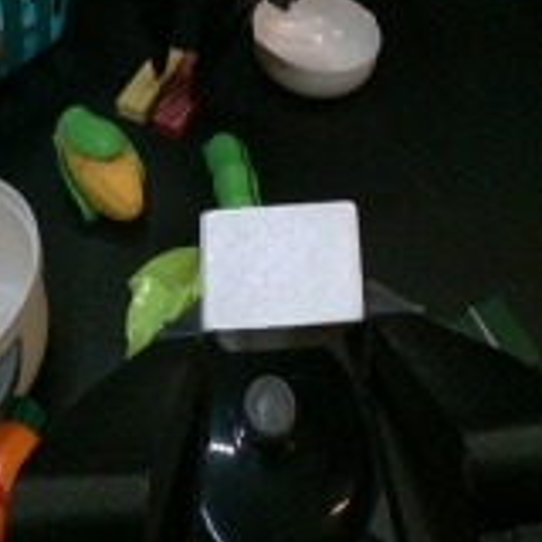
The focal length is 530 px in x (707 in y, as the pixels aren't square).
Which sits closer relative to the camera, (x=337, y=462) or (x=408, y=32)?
(x=337, y=462)

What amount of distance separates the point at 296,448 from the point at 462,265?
0.170 m

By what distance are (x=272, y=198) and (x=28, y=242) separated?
0.171 meters

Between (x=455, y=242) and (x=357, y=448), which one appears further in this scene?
(x=455, y=242)

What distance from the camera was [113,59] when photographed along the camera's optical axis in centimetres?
47.1

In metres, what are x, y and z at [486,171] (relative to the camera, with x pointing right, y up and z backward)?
(0.175, 0.061, -0.429)

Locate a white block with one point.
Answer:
(282, 272)

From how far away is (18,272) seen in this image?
0.321 meters

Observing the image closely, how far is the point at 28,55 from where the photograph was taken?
0.447 m

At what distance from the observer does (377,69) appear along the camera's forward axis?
49.4cm

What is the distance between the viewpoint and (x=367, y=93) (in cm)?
47.2

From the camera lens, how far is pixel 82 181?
35.4 centimetres

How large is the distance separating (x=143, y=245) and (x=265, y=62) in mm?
172

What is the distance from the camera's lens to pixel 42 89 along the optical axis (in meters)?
0.440

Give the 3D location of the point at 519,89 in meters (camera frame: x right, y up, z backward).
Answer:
(0.236, 0.129, -0.493)

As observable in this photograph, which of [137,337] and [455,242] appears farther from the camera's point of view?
[455,242]

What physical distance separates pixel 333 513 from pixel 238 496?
4.7 centimetres

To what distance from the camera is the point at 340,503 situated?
270 millimetres
